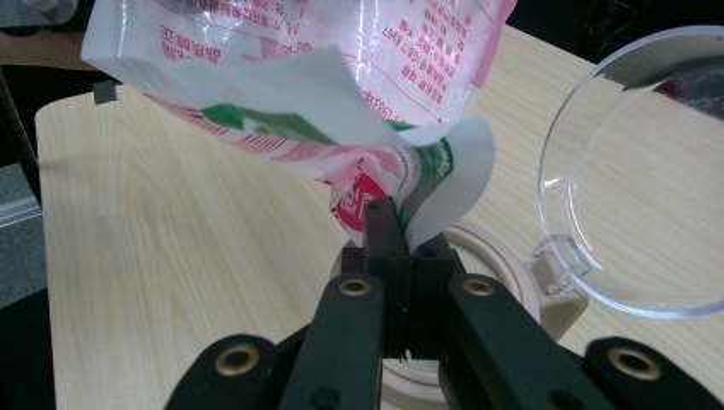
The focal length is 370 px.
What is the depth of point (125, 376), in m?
0.207
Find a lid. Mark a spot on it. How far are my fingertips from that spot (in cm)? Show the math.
Where the fingertips would meet: at (390, 226), depth: about 11.2 cm
Lid: at (632, 169), depth: about 32.7 cm
Forward = object depth - fingertip depth = 32.7 - 11.2 = 21.5 cm
Right of the fingertips: about 23.2 cm
Down from the fingertips: about -3.7 cm
Total distance = sqrt(forward^2 + right^2 + down^2) = sqrt(21.5^2 + 23.2^2 + (-3.7)^2) = 31.8 cm
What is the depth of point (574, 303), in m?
0.146
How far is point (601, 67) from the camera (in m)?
0.120
